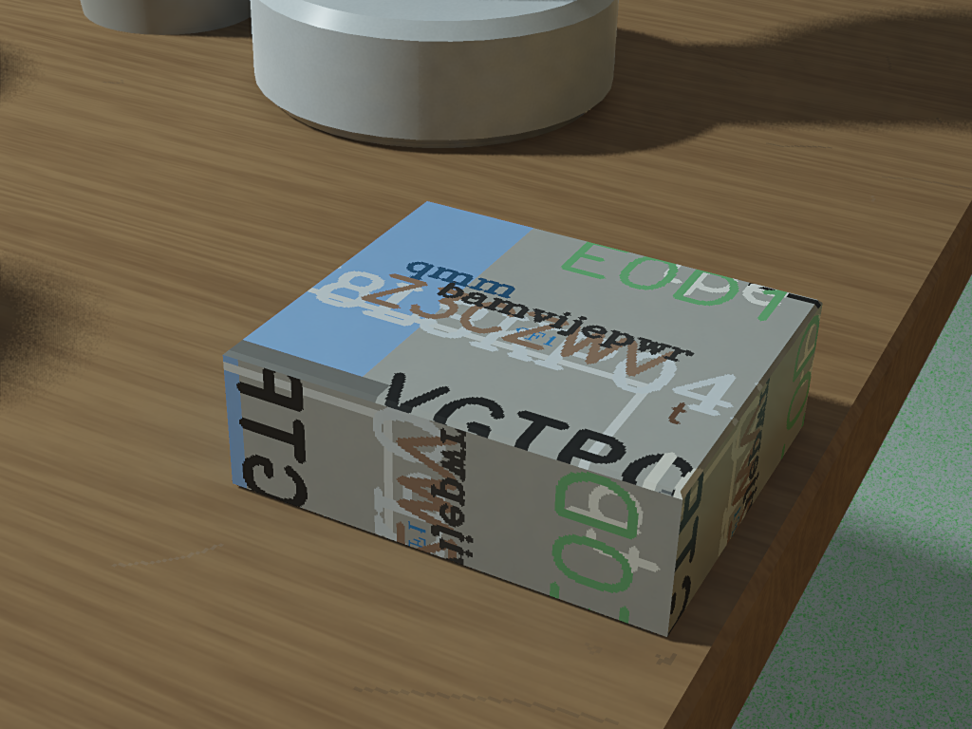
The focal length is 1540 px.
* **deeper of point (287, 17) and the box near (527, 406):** point (287, 17)
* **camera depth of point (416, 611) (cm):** 25.1
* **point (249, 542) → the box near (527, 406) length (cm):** 5.5
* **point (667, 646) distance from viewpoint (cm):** 24.5
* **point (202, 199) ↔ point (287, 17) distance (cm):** 5.9
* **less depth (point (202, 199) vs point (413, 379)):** point (413, 379)
